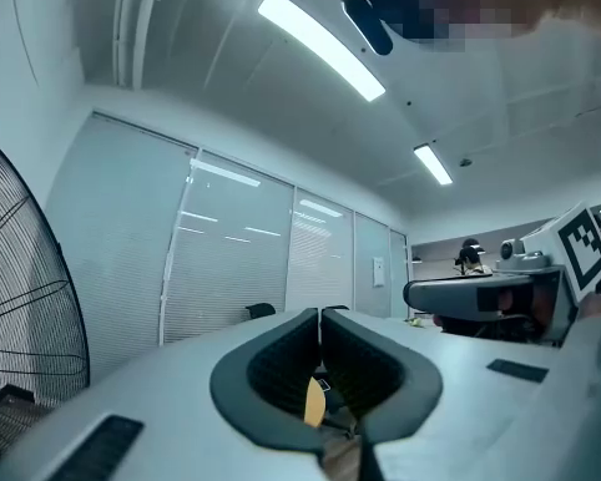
Query: Depth estimate for point <359, 155>, please. In m, please.
Result: The range from the camera to point <359, 155> is 3.11 meters.
Query: How far into the scene is point <342, 294>, counting from the camera? In m, please.
Result: Relative to the camera, point <342, 294> sits at a depth of 2.42 meters.
Query: How far is point <342, 49> from me, looking through this camera? In m, please.
Result: Along the camera's viewing axis, point <342, 49> is 0.94 meters out.
Query: Point <296, 148> and point <355, 135>: distance? In m, please.
Result: A string stretched from point <296, 148> to point <355, 135> would measure 1.15 meters.
Query: Depth ordering question: point <460, 115> in front of point <368, 84> relative to the camera? (Y/N)
Result: N
Query: Depth estimate for point <355, 135>, please. In m, please.
Result: From the lens, point <355, 135> is about 2.65 meters away.
